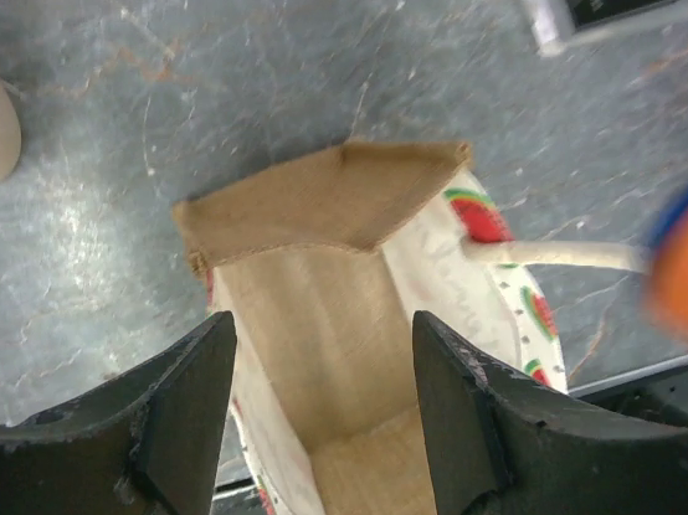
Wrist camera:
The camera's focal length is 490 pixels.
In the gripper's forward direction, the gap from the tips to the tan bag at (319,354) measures 10 cm.
